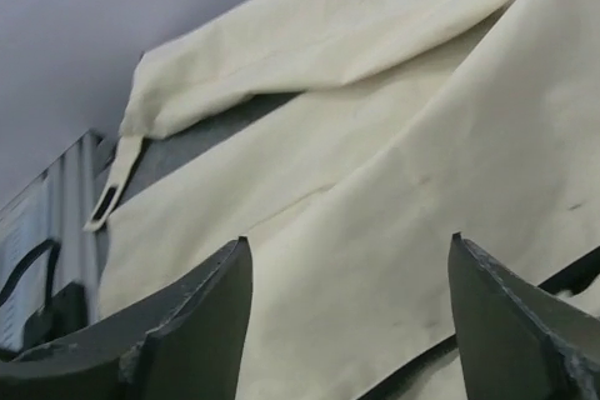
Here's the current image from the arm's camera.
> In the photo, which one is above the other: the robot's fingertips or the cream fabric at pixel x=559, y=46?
The cream fabric at pixel x=559, y=46.
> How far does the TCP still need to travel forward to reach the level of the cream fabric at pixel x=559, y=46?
10.9 centimeters.
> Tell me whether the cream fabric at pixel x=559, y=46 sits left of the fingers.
no
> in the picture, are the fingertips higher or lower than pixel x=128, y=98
Lower.
